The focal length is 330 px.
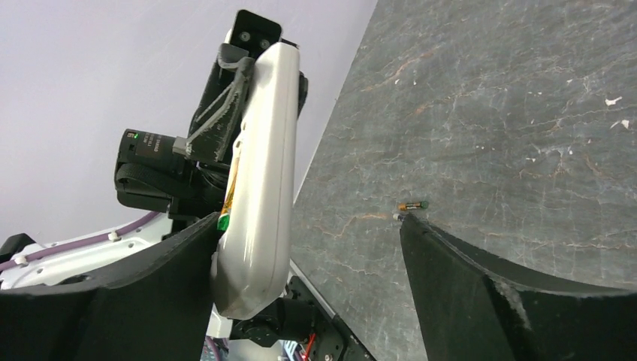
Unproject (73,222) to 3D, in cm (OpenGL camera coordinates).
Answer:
(-46.9, -7.8, -62.2)

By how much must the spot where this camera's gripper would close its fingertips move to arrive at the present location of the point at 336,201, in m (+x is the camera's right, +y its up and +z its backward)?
(0.038, -0.019, -0.443)

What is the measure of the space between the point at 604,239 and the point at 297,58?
27.9 centimetres

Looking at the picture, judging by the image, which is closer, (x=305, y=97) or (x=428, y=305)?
(x=428, y=305)

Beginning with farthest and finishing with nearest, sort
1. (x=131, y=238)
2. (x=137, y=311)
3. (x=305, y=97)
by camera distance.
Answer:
(x=131, y=238) → (x=305, y=97) → (x=137, y=311)

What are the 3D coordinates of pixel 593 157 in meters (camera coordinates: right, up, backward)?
(0.241, 0.021, -0.281)

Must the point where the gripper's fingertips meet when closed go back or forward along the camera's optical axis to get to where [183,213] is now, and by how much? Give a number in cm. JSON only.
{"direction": "forward", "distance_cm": 16.2}

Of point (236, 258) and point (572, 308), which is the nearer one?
point (572, 308)

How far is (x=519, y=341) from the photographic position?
6.4cm

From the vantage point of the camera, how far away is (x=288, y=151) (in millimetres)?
129

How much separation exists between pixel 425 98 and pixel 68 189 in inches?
25.84

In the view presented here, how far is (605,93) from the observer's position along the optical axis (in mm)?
288

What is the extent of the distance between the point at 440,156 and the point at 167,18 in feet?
1.822

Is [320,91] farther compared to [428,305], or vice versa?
[320,91]

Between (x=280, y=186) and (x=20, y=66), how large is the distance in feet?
2.186

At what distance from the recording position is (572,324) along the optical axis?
5.2 cm

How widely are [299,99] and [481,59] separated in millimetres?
359

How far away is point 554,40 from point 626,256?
23.0 centimetres

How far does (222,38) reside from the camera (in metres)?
0.660

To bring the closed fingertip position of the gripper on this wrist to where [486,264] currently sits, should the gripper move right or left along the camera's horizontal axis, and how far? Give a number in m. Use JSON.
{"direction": "right", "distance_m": 0.047}

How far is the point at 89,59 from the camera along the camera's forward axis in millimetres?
573

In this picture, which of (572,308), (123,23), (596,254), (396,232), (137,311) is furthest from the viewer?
(123,23)

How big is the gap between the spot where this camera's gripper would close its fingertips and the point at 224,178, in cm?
14.6

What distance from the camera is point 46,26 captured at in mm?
540

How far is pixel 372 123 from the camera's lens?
575 mm

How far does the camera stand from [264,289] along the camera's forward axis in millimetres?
102

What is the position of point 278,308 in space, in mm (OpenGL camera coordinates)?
(-59, -193, -493)
